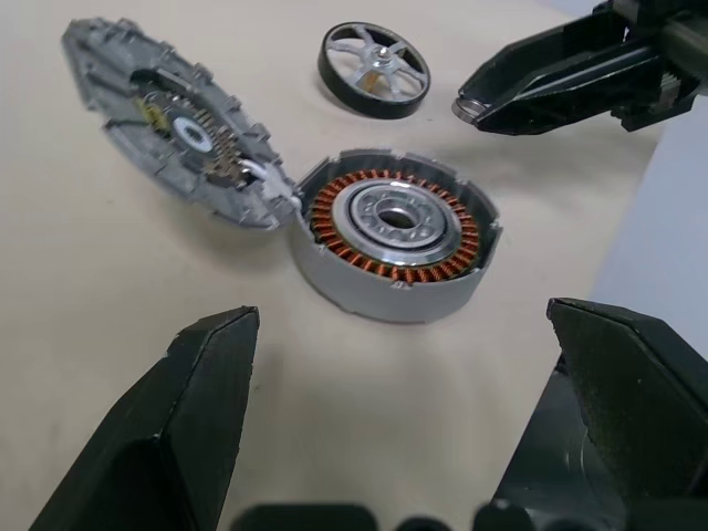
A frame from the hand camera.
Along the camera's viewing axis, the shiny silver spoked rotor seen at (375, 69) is 28.8 centimetres out.
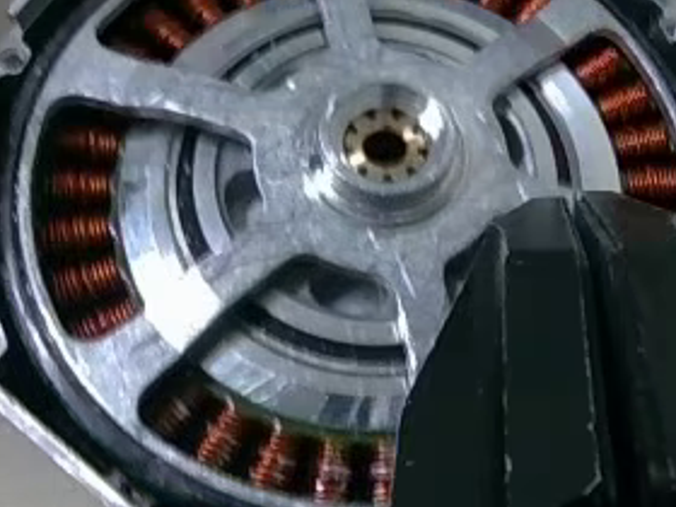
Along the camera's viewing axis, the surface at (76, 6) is 11.4 centimetres out.
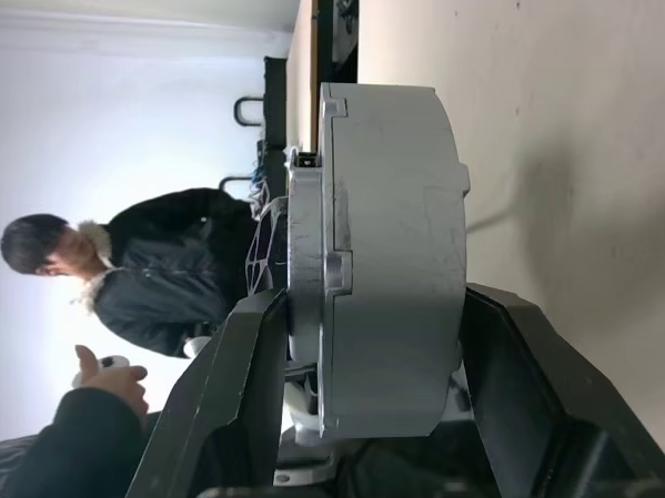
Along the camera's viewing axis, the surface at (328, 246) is 8.5 centimetres out.
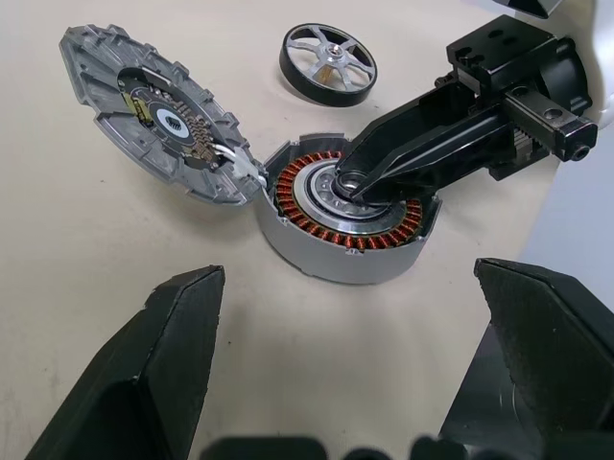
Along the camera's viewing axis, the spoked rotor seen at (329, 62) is 28.8 centimetres out.
